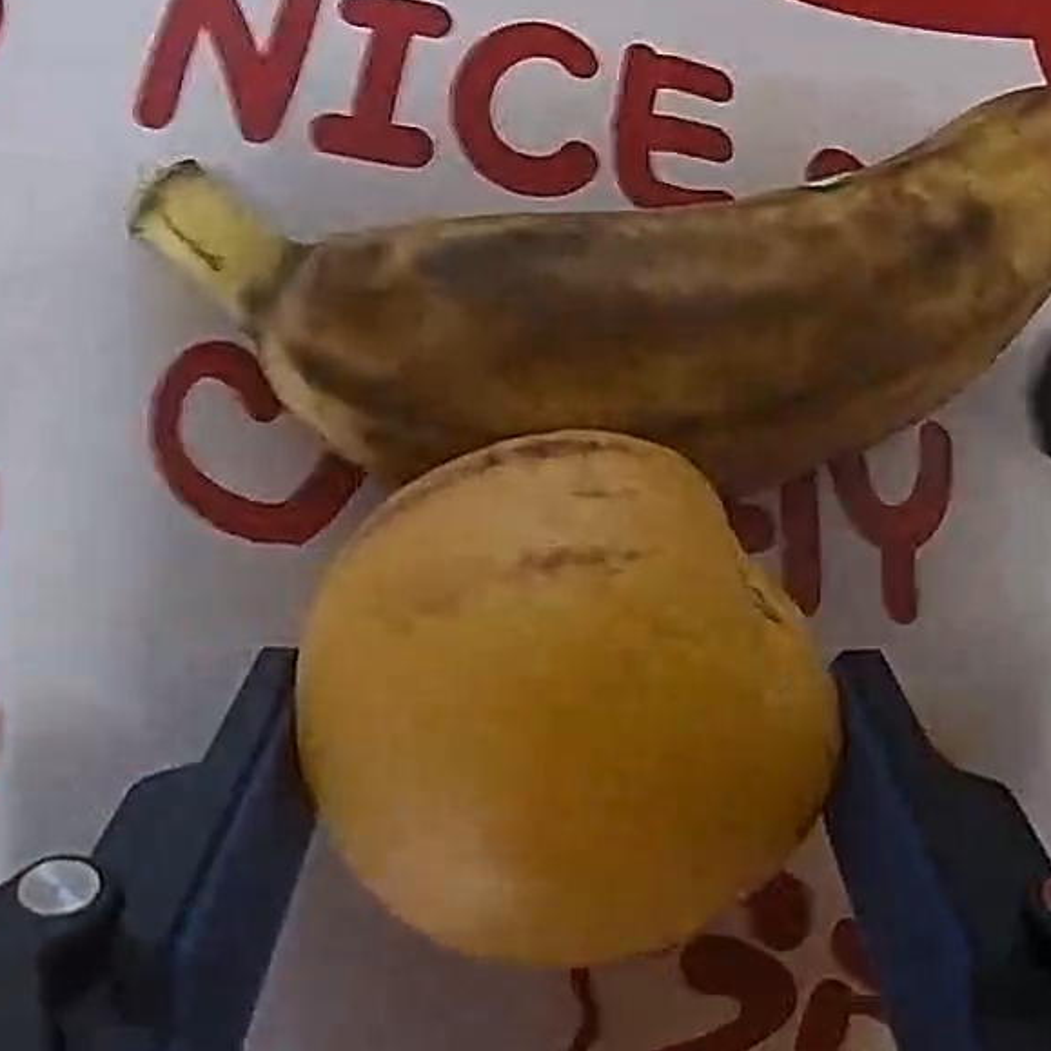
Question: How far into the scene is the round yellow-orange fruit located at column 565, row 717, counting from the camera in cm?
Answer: I'd estimate 8.6 centimetres.

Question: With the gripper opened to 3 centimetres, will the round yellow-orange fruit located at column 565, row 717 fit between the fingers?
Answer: no

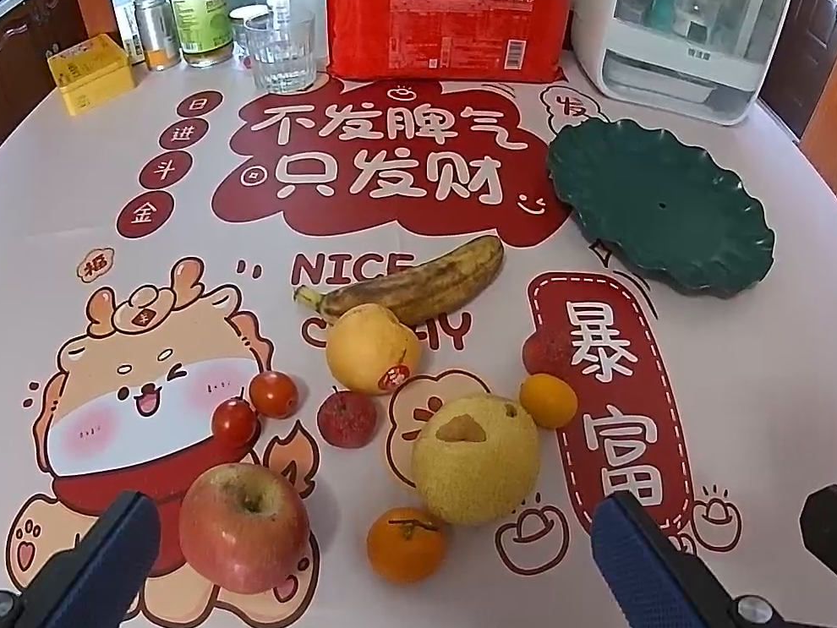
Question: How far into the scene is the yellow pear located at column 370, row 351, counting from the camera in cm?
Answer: I'd estimate 29.0 centimetres.

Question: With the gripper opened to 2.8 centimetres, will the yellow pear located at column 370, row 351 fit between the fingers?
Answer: no

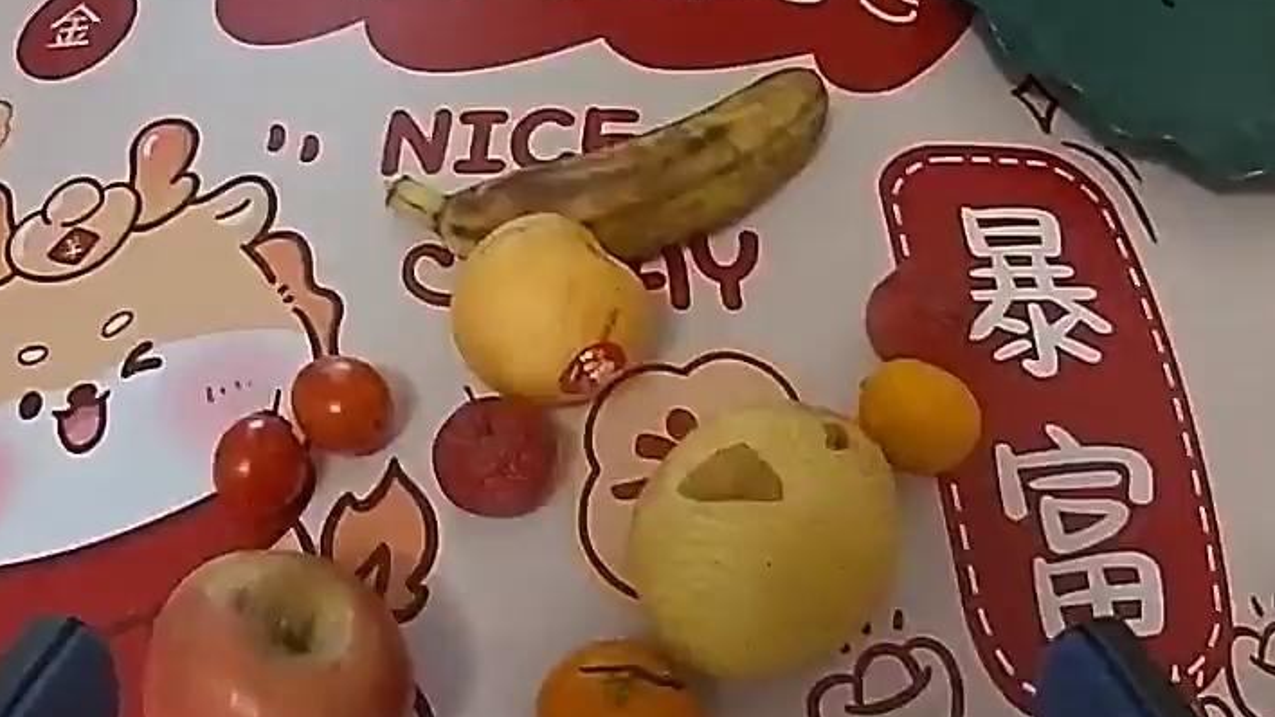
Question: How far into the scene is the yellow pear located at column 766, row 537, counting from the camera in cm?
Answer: I'd estimate 25.0 centimetres.

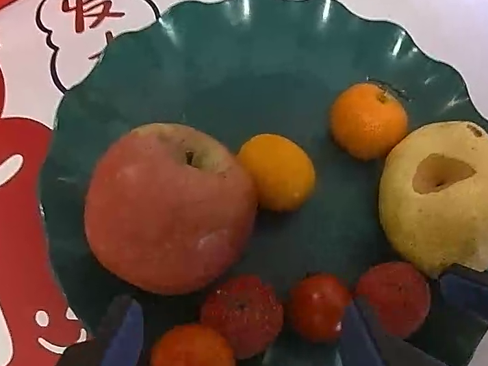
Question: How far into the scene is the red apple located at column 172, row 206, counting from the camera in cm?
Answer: I'd estimate 14.2 centimetres.

